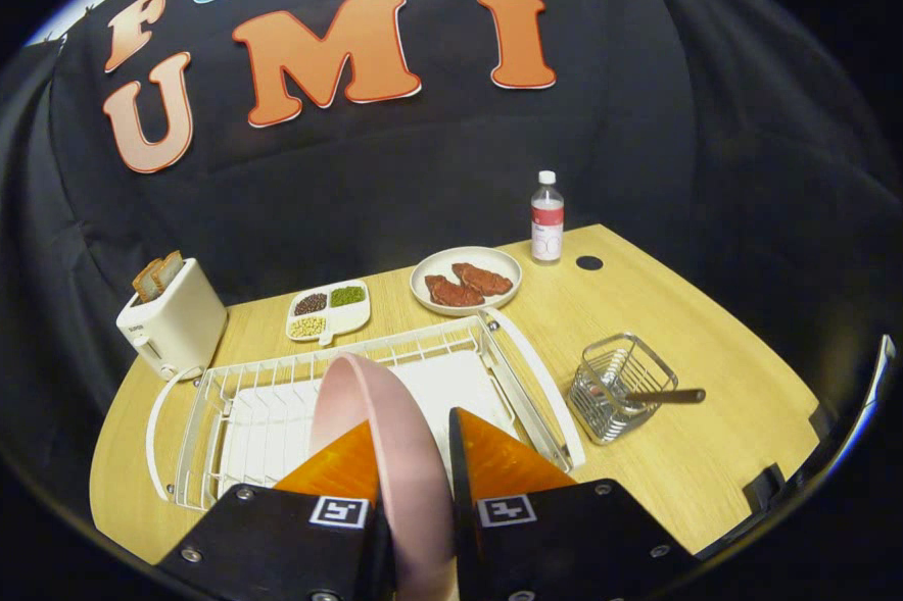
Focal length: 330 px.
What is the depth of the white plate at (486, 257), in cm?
58.8
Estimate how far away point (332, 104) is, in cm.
55.9
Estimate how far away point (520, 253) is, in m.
0.676
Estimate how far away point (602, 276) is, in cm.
53.9
